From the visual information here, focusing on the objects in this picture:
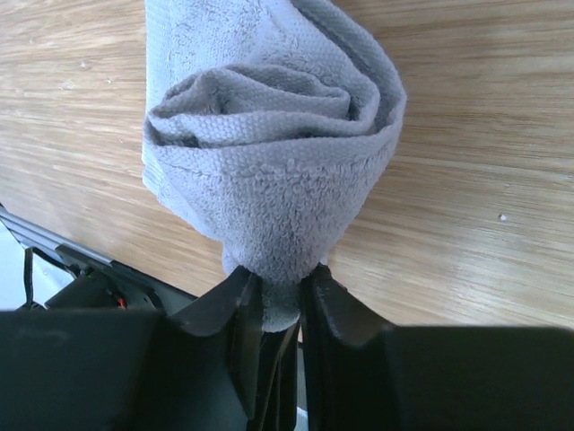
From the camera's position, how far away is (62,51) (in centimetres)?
20.5

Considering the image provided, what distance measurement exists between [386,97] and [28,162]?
0.385 metres

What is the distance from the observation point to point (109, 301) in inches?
16.24

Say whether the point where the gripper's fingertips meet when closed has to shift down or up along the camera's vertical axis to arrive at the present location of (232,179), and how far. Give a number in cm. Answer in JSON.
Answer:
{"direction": "up", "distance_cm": 2.8}

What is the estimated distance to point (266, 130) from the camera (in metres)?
0.094

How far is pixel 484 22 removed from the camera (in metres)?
0.093

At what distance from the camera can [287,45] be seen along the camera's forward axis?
0.109 m

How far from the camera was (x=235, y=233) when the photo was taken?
4.30 inches

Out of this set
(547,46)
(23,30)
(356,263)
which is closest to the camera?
(547,46)

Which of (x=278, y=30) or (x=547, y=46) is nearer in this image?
(x=547, y=46)

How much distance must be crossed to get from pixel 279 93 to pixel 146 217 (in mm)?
211

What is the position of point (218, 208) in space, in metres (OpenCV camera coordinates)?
(-0.021, -0.002, 0.106)

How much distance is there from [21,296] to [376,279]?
0.720 meters

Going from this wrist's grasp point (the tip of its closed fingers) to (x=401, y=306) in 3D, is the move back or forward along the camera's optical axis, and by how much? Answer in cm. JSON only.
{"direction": "forward", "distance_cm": 2.9}

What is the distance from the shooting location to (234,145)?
96mm

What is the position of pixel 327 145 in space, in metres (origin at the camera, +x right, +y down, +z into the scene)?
(0.010, -0.018, 0.092)

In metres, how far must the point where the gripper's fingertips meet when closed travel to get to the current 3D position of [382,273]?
0.055

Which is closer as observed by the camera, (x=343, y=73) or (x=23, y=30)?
(x=343, y=73)

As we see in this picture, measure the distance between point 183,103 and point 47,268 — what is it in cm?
61.2

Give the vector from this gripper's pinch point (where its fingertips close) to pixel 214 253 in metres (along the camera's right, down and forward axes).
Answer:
(-0.050, 0.009, 0.102)

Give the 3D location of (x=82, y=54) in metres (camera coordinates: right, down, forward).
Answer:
(-0.117, -0.091, 0.196)

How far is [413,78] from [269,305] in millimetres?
88

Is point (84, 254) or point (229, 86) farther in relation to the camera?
point (84, 254)

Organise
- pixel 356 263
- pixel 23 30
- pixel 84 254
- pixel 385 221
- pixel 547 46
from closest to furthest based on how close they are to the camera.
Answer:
1. pixel 547 46
2. pixel 385 221
3. pixel 356 263
4. pixel 23 30
5. pixel 84 254

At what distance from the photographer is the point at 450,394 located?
3.0 cm

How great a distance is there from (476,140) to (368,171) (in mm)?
41

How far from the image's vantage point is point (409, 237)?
0.150 metres
